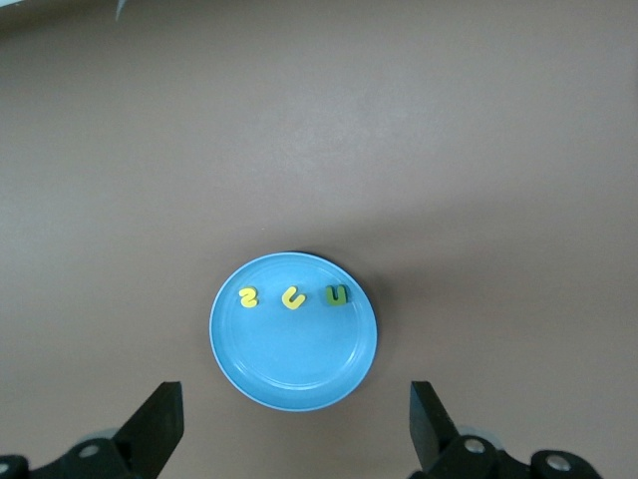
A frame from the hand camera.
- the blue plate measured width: 7.7 inches.
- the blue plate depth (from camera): 18.7 inches.
